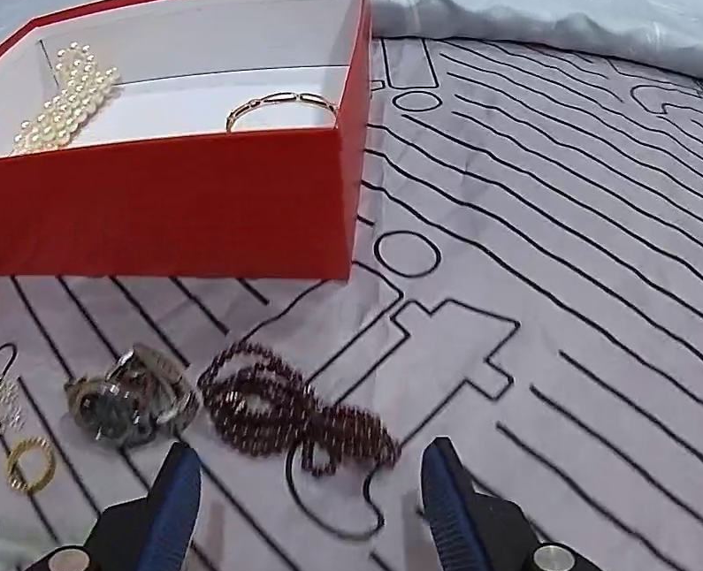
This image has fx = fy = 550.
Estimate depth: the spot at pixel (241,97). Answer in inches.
Estimated at 12.0 inches.
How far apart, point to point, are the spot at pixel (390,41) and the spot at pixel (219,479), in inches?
Roughly 11.6 inches.
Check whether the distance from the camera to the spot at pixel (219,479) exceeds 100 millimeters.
Yes.
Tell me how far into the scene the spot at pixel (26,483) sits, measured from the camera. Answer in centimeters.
About 15.7 centimeters from the camera.
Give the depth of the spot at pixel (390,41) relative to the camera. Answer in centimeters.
Around 34.1 centimeters.
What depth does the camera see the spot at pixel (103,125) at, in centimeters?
The spot at pixel (103,125) sits about 29.9 centimeters away.
